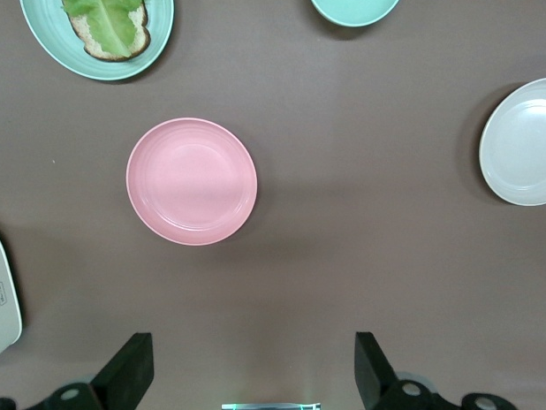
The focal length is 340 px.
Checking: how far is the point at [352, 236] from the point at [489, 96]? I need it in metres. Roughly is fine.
Around 0.30m.
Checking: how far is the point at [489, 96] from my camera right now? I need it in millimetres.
Around 524mm.
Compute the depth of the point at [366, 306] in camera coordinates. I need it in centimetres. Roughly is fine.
Around 61cm.
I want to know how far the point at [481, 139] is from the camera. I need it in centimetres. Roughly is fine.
Around 54cm.
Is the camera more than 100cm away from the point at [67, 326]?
No.
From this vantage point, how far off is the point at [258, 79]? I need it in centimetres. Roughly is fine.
Around 51cm.
